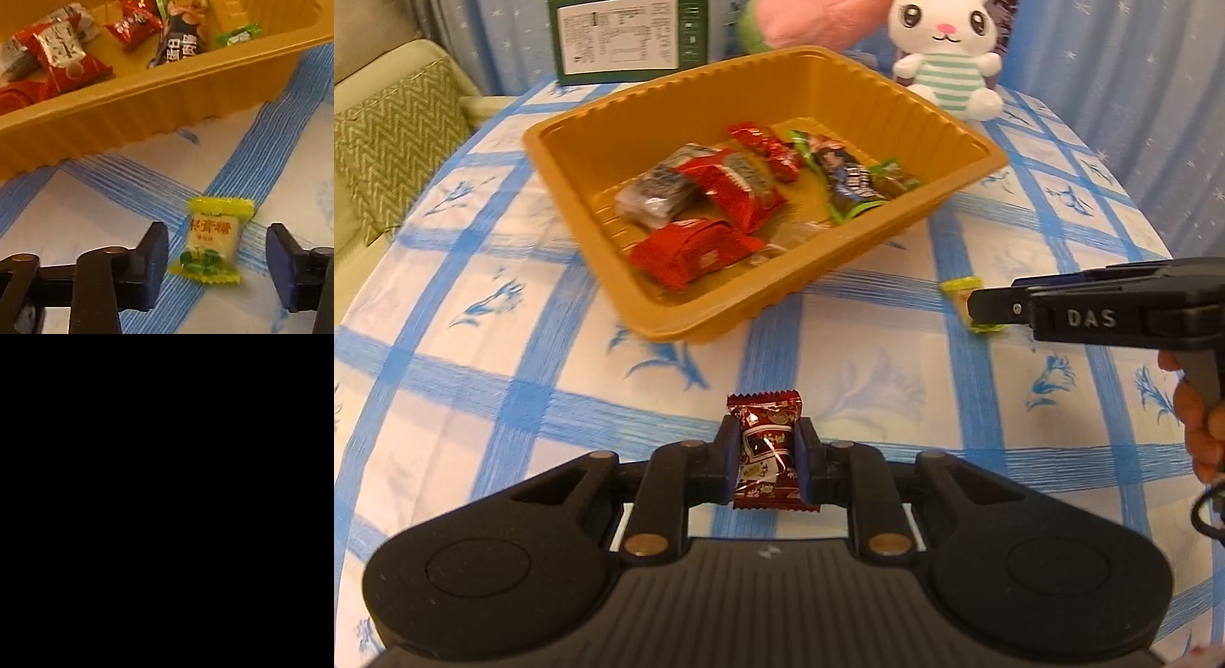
Query: i need the depth for the yellow-green candy at <214, 241>
Result: 18.0 centimetres or so.
Query: I need to know which of the spot at pixel <110, 108> and the spot at pixel <321, 256> is farther from the camera.
Result: The spot at pixel <110, 108>, it's more distant.
Query: Between the spot at pixel <206, 195> and the spot at pixel <13, 285>, which is further from where the shot was taken?
Result: The spot at pixel <206, 195>.
Query: distance from the yellow-green candy at <214, 241> to the spot at pixel <206, 195>?
Result: I'd say 3.5 centimetres.
Query: How far is the spot at pixel <95, 239> from me, looking through this camera?
Result: Close to 20.9 centimetres.
